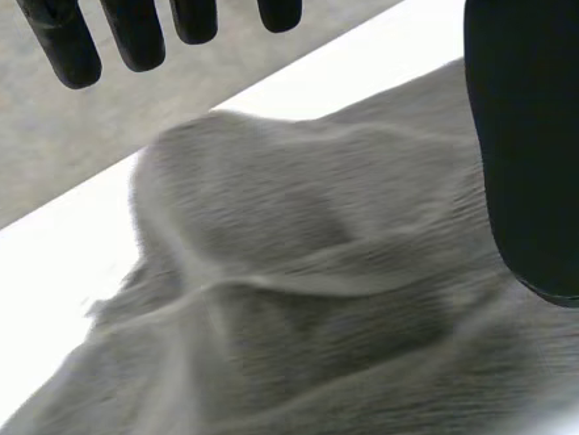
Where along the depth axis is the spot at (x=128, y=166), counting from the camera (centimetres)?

about 66.8 cm

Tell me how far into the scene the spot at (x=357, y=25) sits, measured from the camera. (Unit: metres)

about 0.746 m

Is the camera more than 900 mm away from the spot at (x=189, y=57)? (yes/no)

no

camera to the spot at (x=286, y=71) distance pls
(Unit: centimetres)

about 70.9 cm

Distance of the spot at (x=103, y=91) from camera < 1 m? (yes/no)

yes

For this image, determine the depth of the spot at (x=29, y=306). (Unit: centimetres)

about 46.6 cm

